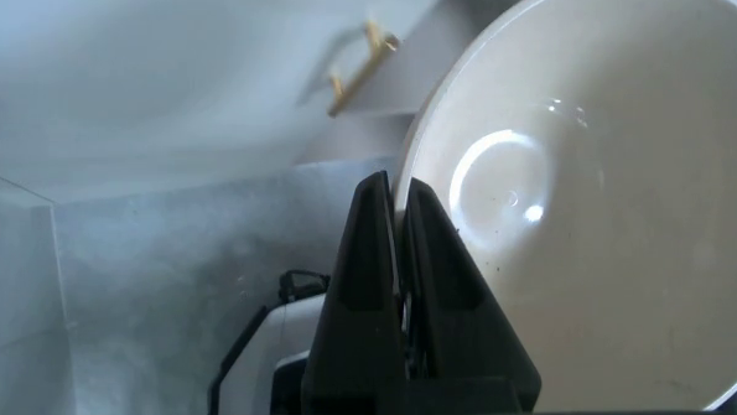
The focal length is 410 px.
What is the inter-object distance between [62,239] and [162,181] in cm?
29.0

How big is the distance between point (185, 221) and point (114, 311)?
0.219m

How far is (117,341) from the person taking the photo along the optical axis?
0.775 meters

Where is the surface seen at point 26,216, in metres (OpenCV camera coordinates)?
(-0.556, 0.014, 0.640)

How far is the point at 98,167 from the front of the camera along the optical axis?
51.6 centimetres

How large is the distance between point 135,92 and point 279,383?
1.679 feet

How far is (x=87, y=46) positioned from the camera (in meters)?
0.255

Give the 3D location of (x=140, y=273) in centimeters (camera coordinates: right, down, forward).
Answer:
(-46.1, 13.3, 80.4)

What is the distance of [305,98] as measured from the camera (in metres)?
0.426

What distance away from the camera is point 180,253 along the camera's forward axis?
83.8 cm

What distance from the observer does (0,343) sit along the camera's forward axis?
0.501 metres

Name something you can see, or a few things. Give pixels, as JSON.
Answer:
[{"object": "bowl", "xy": [601, 192]}]

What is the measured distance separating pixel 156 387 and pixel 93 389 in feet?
0.358

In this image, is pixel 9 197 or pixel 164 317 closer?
pixel 9 197

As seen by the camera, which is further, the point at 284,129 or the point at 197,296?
the point at 197,296

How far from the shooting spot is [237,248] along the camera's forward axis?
0.884 meters

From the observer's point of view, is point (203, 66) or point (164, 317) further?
point (164, 317)

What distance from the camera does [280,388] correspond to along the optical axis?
2.166 feet
